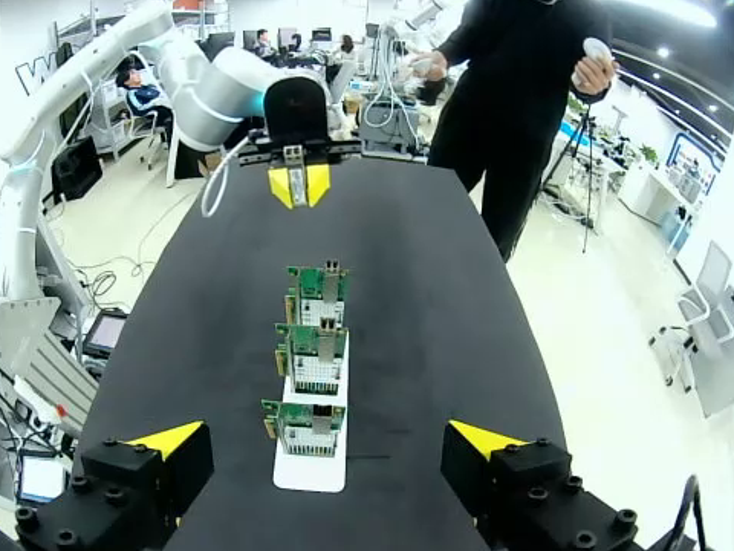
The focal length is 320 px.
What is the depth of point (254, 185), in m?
0.717
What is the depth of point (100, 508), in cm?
4.6
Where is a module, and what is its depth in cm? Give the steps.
Position in the image: (306, 427)
Edge pixels: (264, 426), (339, 432)
Apparent span = √((339 − 264)² + (432 − 426)²) = 75 px
Actual span ≈ 6.8 cm
Depth = focal length × actual span / apparent span = 320 × 6.8 / 75 = 29.0 cm
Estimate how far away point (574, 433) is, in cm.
112.3
